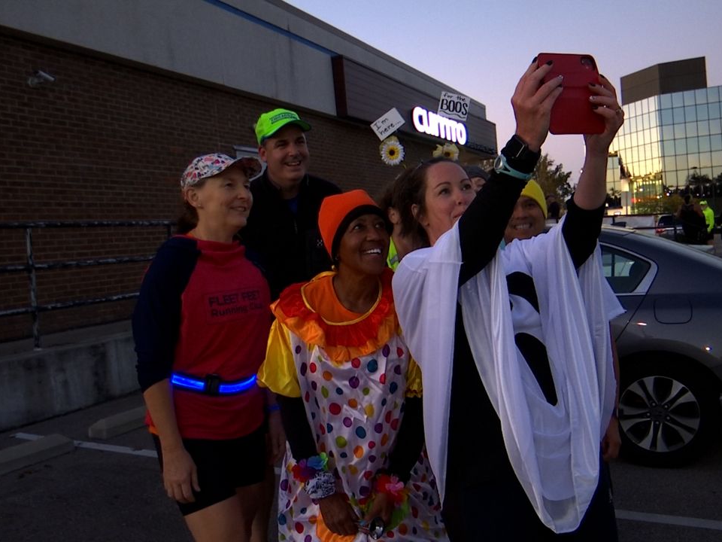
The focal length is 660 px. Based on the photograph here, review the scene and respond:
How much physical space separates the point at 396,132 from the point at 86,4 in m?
11.0

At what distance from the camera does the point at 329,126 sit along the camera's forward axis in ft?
50.4

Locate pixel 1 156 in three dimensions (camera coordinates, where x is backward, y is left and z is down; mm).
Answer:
(-8005, 4361, -1390)

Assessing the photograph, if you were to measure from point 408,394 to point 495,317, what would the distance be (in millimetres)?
717

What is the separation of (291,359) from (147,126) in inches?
350

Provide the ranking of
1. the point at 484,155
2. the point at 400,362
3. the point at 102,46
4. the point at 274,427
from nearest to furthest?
the point at 400,362
the point at 274,427
the point at 102,46
the point at 484,155

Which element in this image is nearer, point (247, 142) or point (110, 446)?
point (110, 446)

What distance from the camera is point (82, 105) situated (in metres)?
9.11

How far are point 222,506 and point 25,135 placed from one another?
751 centimetres

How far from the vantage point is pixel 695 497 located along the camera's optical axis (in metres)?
3.96

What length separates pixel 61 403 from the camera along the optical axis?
6.20m

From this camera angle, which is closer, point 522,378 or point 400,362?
point 522,378

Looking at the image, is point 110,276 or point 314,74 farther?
point 314,74

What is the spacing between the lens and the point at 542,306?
1699mm

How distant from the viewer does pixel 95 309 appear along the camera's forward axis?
367 inches

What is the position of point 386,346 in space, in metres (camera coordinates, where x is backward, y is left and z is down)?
(-2.17, -0.08, 0.25)

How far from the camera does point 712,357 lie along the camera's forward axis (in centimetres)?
426

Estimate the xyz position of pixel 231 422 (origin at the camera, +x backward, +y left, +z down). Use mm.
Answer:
(-2389, 471, 551)

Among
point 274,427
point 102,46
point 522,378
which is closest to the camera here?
point 522,378

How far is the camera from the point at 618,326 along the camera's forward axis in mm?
4544

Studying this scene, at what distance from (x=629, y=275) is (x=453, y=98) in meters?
4.20

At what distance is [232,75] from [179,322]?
34.2 ft

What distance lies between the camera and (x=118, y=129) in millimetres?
9671
